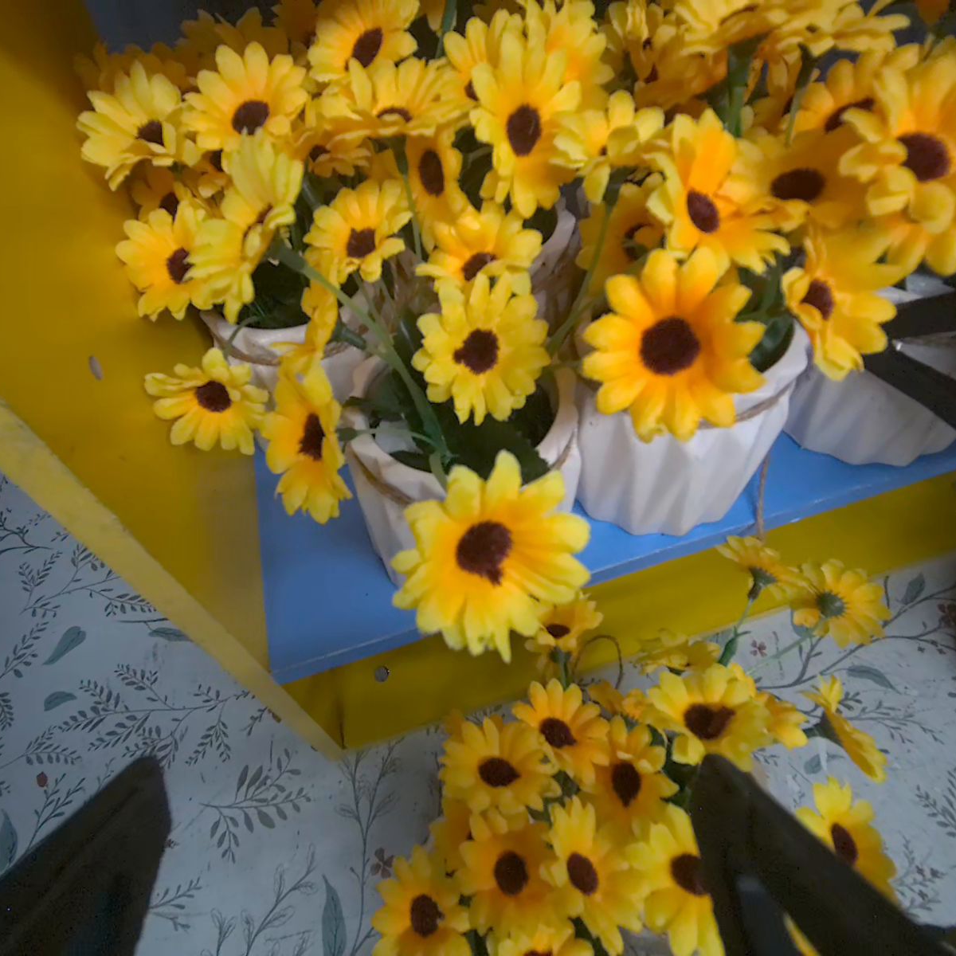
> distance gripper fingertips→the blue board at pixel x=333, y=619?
143 mm
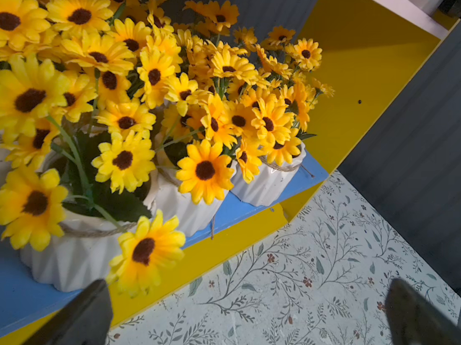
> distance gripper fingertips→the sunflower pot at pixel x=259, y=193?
256 mm
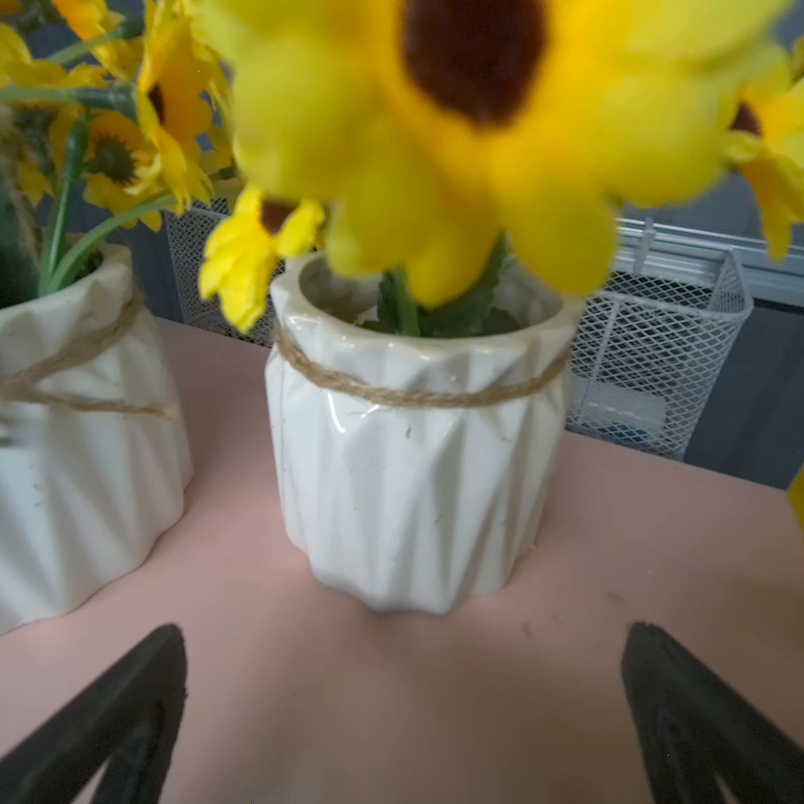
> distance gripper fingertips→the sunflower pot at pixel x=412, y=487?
33 mm
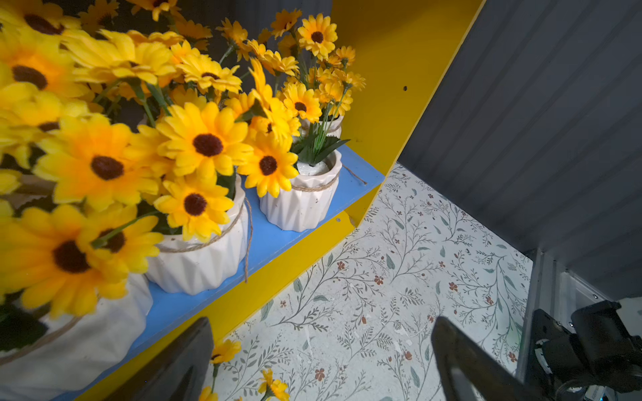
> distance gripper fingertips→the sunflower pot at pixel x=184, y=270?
124 mm
